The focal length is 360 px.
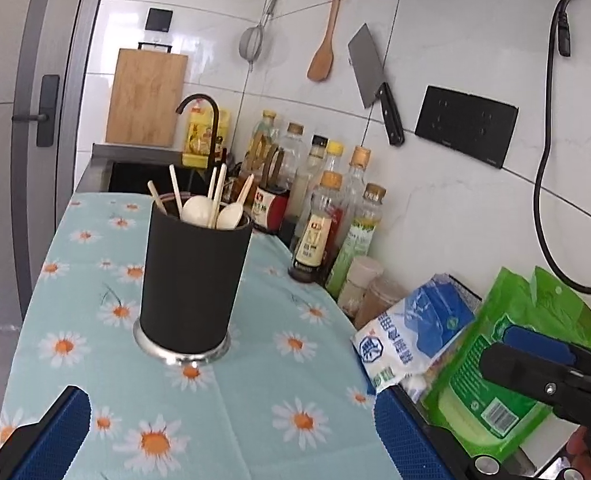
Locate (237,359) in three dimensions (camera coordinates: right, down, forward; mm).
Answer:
(-67, 141, 400)

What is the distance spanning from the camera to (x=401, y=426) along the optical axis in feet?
0.298

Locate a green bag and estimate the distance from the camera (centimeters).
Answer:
(466,380), 36.6 centimeters

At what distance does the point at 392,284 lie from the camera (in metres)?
0.529

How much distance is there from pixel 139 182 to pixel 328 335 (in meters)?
0.961

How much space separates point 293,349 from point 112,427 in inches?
9.96

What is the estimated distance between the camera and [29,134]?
1011 millimetres

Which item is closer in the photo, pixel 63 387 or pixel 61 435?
pixel 61 435

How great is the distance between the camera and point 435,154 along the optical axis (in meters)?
0.513

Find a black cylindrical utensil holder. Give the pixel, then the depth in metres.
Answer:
(195, 281), 0.333 metres

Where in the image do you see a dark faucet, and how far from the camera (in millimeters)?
(215, 128), 1162 millimeters

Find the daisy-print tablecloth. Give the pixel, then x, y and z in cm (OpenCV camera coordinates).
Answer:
(83,304), at (-27.3, 7.8, 39.6)

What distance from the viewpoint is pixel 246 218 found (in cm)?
37.5

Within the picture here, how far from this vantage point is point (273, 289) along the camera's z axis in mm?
581

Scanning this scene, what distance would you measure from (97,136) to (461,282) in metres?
1.244

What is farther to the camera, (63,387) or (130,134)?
(130,134)

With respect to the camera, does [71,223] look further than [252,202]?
No

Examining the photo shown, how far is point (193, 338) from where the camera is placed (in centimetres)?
36.1

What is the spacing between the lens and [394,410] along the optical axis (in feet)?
0.317

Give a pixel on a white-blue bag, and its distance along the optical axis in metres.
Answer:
(411, 332), 0.445 metres

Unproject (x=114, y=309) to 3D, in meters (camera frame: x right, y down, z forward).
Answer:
(-0.230, 0.086, 0.408)

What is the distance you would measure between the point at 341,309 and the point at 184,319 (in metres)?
0.295
